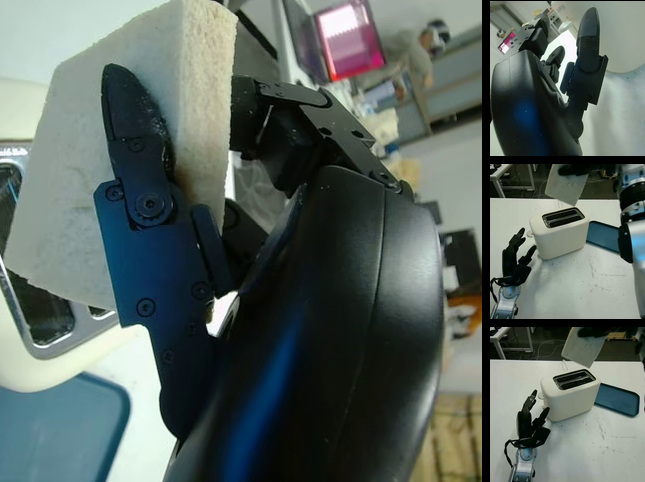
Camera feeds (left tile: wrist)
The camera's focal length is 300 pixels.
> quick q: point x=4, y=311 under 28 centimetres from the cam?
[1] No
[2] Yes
2
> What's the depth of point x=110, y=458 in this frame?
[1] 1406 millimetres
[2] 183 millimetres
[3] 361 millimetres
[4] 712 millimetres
3
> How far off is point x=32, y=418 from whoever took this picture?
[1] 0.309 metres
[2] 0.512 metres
1
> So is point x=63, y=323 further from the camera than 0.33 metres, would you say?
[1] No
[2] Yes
1
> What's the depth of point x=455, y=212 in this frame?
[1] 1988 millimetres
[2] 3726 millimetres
2
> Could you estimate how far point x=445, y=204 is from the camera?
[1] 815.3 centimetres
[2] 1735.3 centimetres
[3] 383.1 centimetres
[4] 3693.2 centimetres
3
